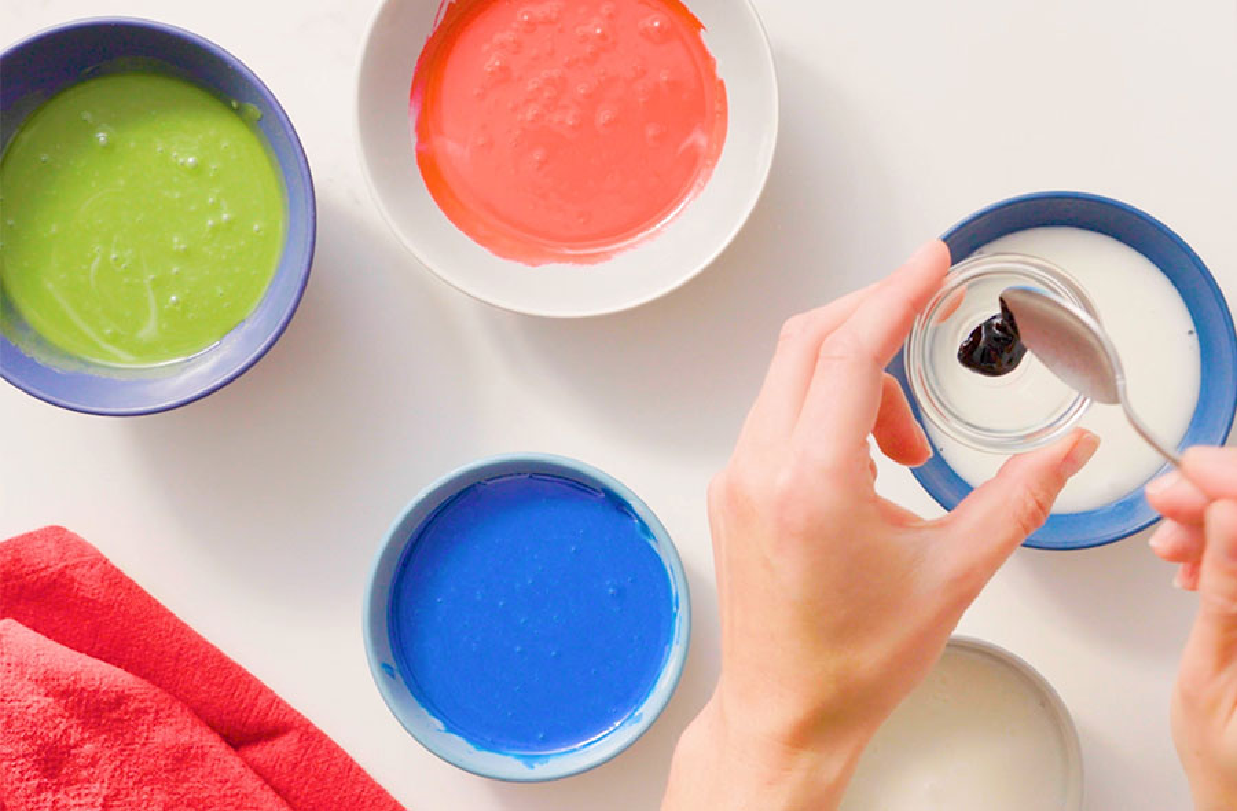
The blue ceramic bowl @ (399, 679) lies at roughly 60.6 cm from the camera.
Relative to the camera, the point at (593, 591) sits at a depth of 60.9 cm.
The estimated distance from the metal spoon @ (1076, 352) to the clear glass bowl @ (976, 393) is 7.7 cm.
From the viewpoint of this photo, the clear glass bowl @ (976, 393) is 59.0 cm away.
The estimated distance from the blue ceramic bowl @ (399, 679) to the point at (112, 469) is 14.0 cm.
